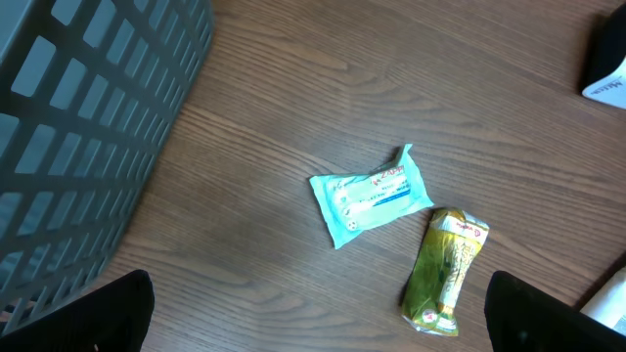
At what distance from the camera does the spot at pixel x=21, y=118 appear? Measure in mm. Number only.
143

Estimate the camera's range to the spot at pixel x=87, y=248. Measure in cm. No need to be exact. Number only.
27

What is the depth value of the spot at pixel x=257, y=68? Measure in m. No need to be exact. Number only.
0.38

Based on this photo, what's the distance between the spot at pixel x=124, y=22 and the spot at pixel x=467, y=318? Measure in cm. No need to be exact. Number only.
45

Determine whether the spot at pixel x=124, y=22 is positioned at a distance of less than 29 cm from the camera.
Yes

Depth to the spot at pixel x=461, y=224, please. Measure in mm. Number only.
344

